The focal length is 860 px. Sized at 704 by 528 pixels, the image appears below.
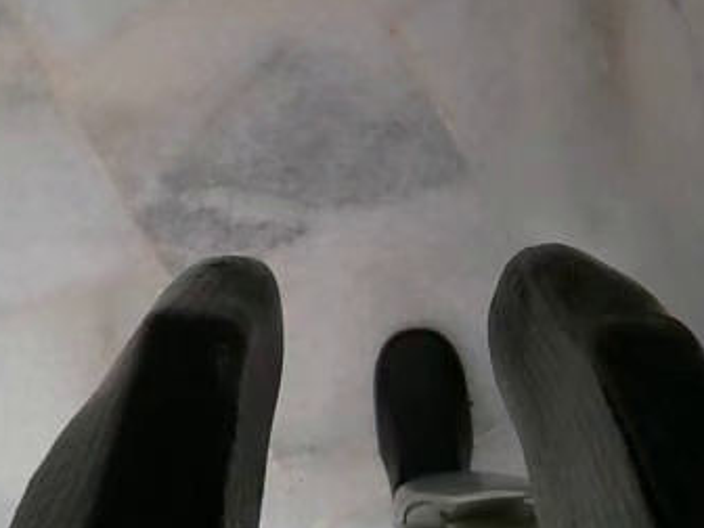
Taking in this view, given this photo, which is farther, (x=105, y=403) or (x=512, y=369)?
(x=512, y=369)

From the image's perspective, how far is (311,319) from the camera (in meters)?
0.678

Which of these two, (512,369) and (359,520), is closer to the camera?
(512,369)

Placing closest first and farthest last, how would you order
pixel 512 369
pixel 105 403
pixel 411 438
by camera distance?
1. pixel 105 403
2. pixel 512 369
3. pixel 411 438

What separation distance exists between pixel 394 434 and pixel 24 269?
33.6 cm

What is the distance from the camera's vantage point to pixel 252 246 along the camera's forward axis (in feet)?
2.236

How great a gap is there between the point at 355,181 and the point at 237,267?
586 millimetres

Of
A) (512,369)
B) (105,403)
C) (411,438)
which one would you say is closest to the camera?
(105,403)

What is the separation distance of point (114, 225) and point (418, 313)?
26.0 cm

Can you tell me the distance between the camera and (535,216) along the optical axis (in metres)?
0.669

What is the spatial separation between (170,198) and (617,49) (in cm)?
38.1

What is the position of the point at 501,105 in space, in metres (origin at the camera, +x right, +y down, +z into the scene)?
(0.121, -0.128, 0.671)

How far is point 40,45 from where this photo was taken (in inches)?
27.36

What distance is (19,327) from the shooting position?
0.696 meters

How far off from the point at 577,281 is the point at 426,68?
1.998ft

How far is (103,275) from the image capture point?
691mm

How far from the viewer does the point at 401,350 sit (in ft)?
2.164

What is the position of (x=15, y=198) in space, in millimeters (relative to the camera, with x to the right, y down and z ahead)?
(-282, -56, 696)

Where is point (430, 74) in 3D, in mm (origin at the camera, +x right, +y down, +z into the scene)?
(64, -154, 674)

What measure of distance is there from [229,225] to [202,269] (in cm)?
59.6

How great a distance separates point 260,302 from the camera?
8.9cm

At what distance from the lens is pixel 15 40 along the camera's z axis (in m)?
0.697
